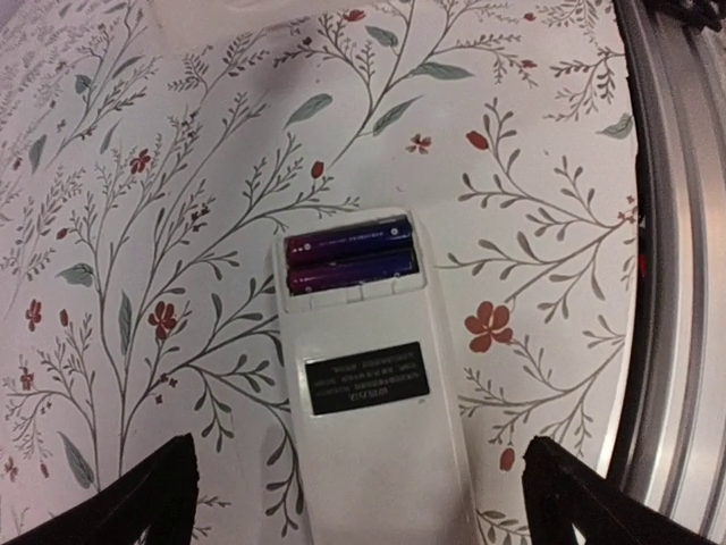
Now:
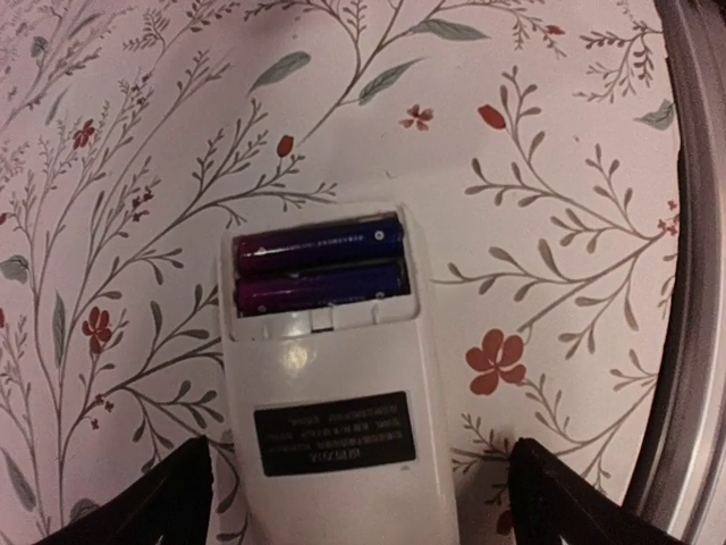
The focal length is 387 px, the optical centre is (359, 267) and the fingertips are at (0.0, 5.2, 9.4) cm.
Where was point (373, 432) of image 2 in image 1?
[396, 373]
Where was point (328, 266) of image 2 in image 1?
[357, 256]
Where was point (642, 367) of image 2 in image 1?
[611, 329]
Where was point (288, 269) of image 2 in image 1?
[327, 260]
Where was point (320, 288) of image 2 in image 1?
[352, 272]
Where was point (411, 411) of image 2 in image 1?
[424, 356]
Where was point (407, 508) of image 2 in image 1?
[425, 434]
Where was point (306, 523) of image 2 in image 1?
[347, 451]
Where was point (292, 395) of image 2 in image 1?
[334, 350]
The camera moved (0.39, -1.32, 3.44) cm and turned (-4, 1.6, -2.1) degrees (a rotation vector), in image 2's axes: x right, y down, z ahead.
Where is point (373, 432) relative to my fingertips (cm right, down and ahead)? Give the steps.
Match in image 1: (396, 373)
Lens distortion: small
With the camera's turn undone = (396, 373) rotated by (4, -1.6, 2.1) degrees = (381, 345)
Shift in y = 345 - 432 = -87 px
Pixels from centre = 345 - 267 = 78 px
Depth = (focal length · move down - pixels from centre · move ahead) / shift = (387 · (-1.32) - 78 · 3.44) / (-87) = (-510.84 - 268.32) / (-87) = -779.16 / (-87) = 9.0 cm
Right of the camera ≈ 0.3 cm
Down from the camera ≈ 4.1 cm
Offset = (right, down, depth) - fingertips = (0.3, 4.1, 9.0) - (0.0, 5.2, 9.4) = (0.3, -1.1, -0.4) cm
Between the fingers? maybe
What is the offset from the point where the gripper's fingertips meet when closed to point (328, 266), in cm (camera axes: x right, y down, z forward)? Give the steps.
Match in image 1: (357, 256)
Lens distortion: small
With the camera's turn undone = (357, 256) rotated by (4, -1.6, 2.1) degrees = (347, 229)
Shift in y = 229 - 266 = -37 px
Pixels from centre = 229 - 267 = -38 px
Depth = (focal length · move down - pixels from centre · move ahead) / shift = (387 · (-1.32) - (-38) · 3.44) / (-37) = (-510.84 - (-130.72)) / (-37) = -380.12 / (-37) = 10.3 cm
Right of the camera = (x - centre x) · depth / focal length = (328 - 359) · 10.3 / 387 = -0.8 cm
Down from the camera = (y - centre y) · depth / focal length = (266 - 267) · 10.3 / 387 = 0.0 cm
Offset = (right, down, depth) - fingertips = (-0.8, 0.0, 10.3) - (0.0, 5.2, 9.4) = (-0.8, -5.2, 0.9) cm
Between the fingers? no
